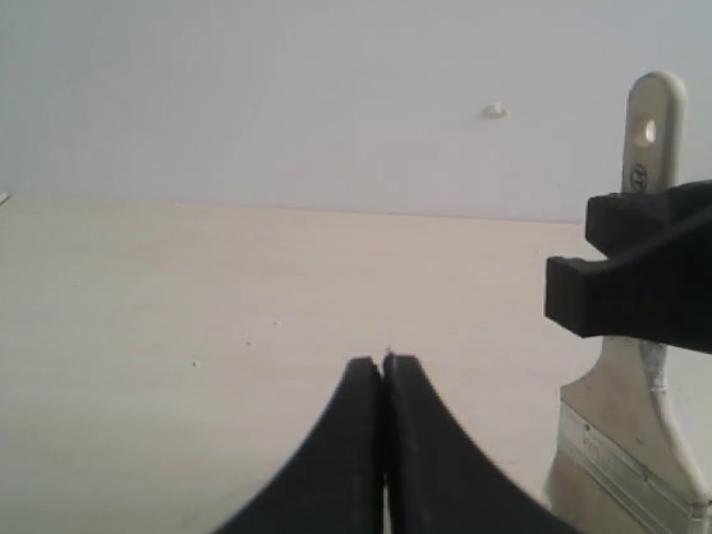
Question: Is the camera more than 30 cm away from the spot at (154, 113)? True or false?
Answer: True.

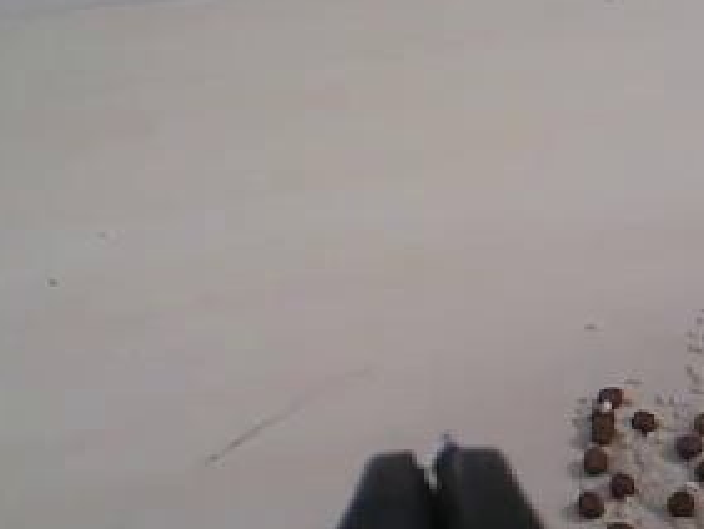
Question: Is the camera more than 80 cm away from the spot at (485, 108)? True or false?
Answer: False.

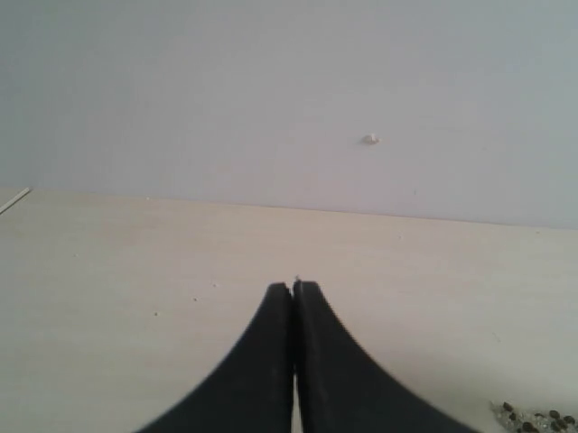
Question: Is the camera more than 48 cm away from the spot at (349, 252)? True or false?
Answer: True.

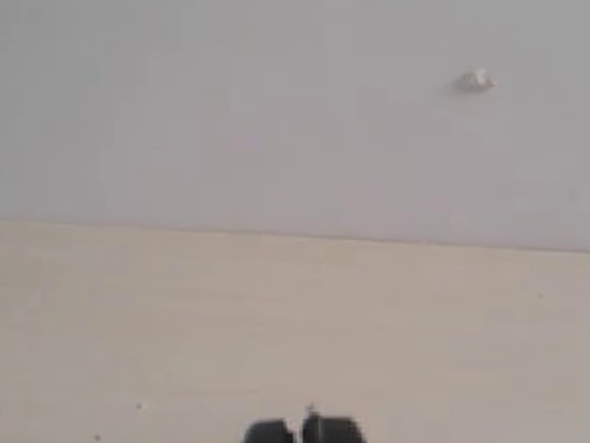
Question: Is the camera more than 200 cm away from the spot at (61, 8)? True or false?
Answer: False.

